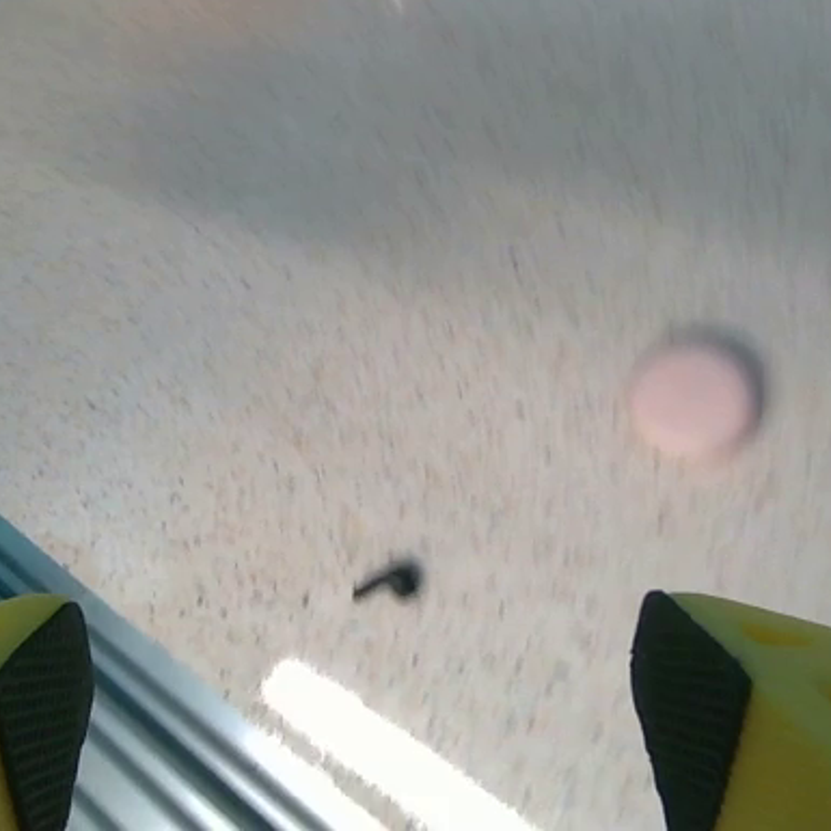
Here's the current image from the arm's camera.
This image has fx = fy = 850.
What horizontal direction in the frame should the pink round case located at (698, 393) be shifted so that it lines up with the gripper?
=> left
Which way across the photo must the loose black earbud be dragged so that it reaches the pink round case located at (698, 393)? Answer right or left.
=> right
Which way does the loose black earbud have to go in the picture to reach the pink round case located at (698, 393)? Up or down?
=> up
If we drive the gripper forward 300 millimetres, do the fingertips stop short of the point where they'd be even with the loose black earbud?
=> nope
